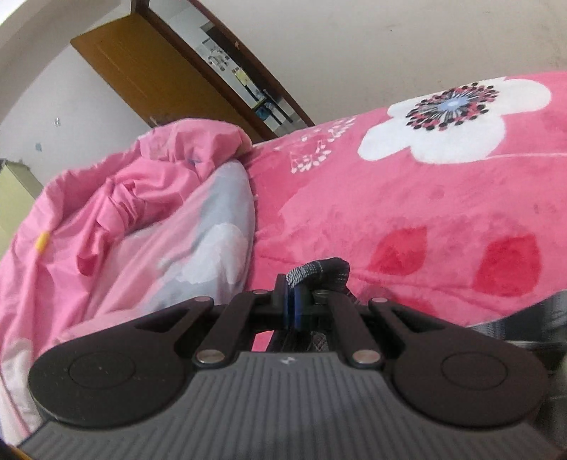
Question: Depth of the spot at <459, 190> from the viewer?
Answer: 17.9 centimetres

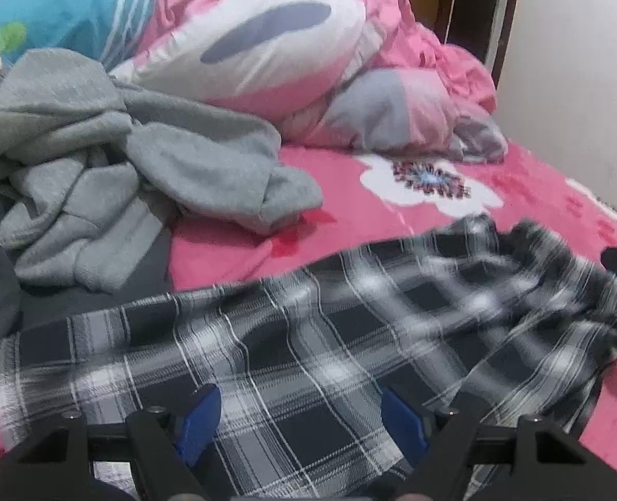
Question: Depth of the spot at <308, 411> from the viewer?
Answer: 19.0 centimetres

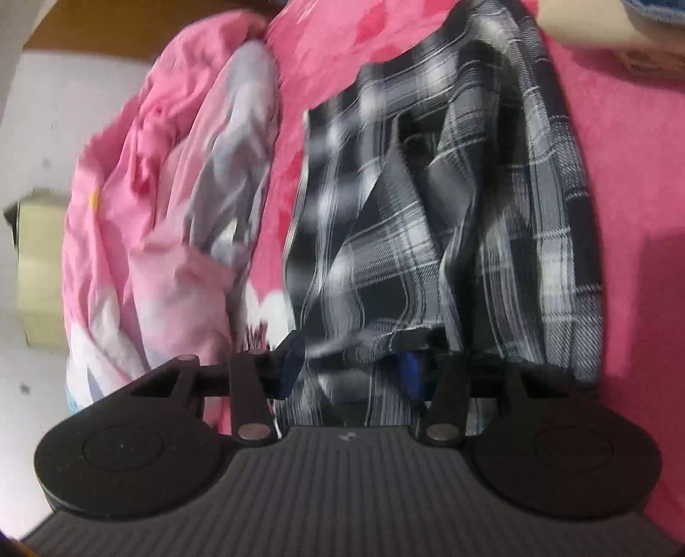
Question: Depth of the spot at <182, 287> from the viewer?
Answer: 32.0 centimetres

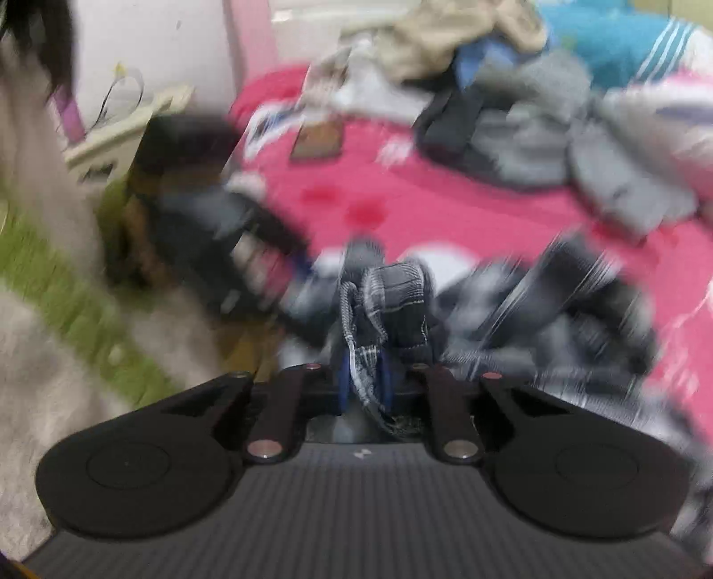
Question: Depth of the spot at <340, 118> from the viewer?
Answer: 58.1 centimetres

